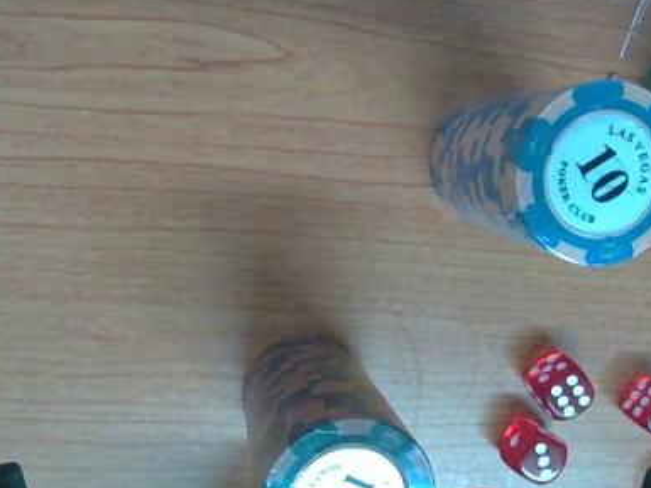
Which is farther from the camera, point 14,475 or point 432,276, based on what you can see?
point 432,276

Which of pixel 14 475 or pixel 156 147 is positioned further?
pixel 156 147

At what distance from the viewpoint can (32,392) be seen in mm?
199

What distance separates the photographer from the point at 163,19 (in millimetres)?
189

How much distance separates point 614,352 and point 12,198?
198 millimetres

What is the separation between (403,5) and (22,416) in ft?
0.55

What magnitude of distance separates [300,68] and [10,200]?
0.09 m

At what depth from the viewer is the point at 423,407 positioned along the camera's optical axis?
0.22 metres

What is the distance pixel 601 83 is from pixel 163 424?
15.6 cm

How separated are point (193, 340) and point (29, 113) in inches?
3.17

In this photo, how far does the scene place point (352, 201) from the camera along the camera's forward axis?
204mm

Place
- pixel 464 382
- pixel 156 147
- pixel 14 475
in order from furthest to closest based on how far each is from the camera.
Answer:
pixel 464 382, pixel 156 147, pixel 14 475

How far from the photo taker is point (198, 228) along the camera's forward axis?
0.20m

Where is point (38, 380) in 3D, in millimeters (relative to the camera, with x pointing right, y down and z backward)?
(-87, 42, -198)

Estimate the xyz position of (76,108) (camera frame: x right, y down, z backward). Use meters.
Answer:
(-0.071, -0.038, -0.189)

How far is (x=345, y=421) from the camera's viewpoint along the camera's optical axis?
141 millimetres

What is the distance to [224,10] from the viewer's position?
7.51 inches

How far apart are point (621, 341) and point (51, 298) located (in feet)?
0.61

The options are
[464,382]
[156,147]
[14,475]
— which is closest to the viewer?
[14,475]

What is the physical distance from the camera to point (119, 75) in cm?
18.9

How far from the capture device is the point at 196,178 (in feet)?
0.64

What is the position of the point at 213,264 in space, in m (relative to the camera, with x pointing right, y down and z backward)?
(-0.034, 0.006, -0.201)

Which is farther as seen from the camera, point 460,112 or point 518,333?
point 518,333
